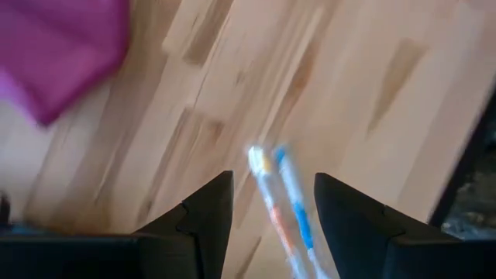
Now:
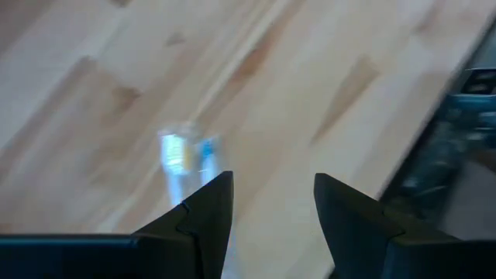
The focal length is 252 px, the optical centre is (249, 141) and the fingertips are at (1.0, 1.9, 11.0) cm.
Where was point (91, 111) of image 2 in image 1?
[195, 144]
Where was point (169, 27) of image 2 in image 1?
[233, 71]
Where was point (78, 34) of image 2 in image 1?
[179, 94]
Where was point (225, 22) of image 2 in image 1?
[273, 51]
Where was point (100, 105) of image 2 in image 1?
[200, 138]
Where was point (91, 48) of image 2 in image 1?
[188, 100]
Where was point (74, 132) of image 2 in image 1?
[187, 161]
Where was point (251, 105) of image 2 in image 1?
[308, 112]
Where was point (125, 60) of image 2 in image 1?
[210, 102]
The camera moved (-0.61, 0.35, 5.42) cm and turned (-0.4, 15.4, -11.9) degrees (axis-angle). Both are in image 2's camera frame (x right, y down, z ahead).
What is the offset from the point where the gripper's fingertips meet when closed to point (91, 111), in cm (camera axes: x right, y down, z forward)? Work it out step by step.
Same point in image 1: (195, 144)
Lens distortion: small, but the point shifts too little to triangulate reliably
Depth by eye ≈ 17.4 cm
Right of the camera ≈ -11.1 cm
Down from the camera ≈ -2.1 cm
Offset = (right, down, depth) - fingertips = (-11.1, -2.1, 17.4) - (1.0, 1.9, 11.0) = (-12.1, -4.0, 6.4) cm
Between the fingers? no
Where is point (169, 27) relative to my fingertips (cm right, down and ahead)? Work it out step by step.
Same point in image 1: (233, 71)
Lens distortion: small
With the camera's turn undone = (233, 71) rotated by (0.4, -15.4, 11.9) degrees = (179, 57)
Disparity in y = 57 - 27 = 30 px
Pixels from centre = 57 - 141 = -84 px
Depth = (focal length × move down - pixels from centre × move ahead) / disparity = (252 × 0.35 - (-84) × 5.42) / 30 = (88.2 - (-455.28)) / 30 = 543.48 / 30 = 18.1 cm
Right of the camera = (x - centre x) × depth / focal length = (169 - 249) × 18.1 / 252 = -5.7 cm
Down from the camera = (y - centre y) × depth / focal length = (27 - 141) × 18.1 / 252 = -8.2 cm
Offset = (right, down, depth) - fingertips = (-5.7, -8.2, 18.1) - (1.0, 1.9, 11.0) = (-6.7, -10.1, 7.1) cm
Between the fingers? no
